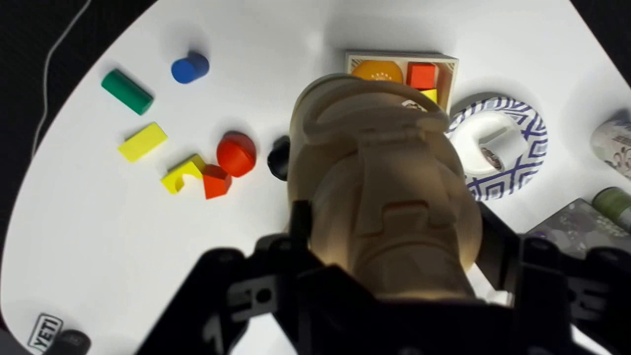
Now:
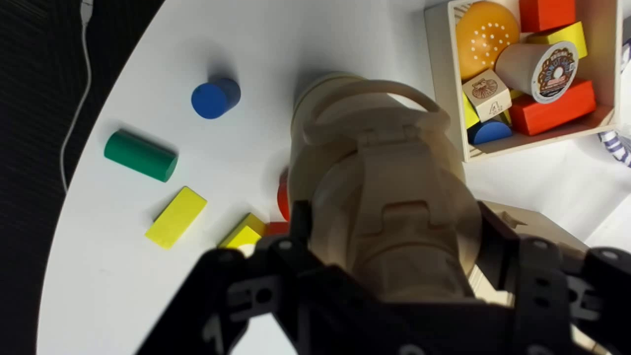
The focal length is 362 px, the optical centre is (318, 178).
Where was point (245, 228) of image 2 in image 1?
[190, 163]
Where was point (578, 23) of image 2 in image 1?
[435, 90]
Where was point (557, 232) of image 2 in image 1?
hidden
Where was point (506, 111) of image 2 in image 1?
hidden
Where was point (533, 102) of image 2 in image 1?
hidden
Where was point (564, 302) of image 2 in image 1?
on the gripper
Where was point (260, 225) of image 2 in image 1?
[202, 164]
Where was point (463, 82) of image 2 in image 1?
hidden
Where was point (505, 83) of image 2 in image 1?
hidden
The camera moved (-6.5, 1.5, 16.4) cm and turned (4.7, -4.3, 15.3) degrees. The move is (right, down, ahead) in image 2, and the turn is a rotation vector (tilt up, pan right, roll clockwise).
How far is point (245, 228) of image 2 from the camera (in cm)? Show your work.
Same point in image 1: (190, 163)
Lens distortion: small
Without the rotation = (190, 163) rotated by (-4.7, 4.3, -15.3) degrees = (224, 222)
Disparity in x = 224 - 245 = -21 px
Pixels from centre = 224 - 318 = -94 px
Depth = (focal length * move right - pixels from centre * move ahead) / disparity = (362 * (-6.5) - (-94) * 16.4) / (-21) = (-2353 - (-1541.6)) / (-21) = -811.4 / (-21) = 38.6 cm
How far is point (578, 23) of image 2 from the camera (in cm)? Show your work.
Same point in image 1: (435, 90)
Lens distortion: small
Without the rotation = (435, 90) rotated by (-4.7, 4.3, -15.3) degrees = (439, 88)
Disparity in x = 439 - 578 = -139 px
Pixels from centre = 439 - 318 = 121 px
Depth = (focal length * move right - pixels from centre * move ahead) / disparity = (362 * (-6.5) - 121 * 16.4) / (-139) = (-2353 - 1984.4) / (-139) = -4337.4 / (-139) = 31.2 cm
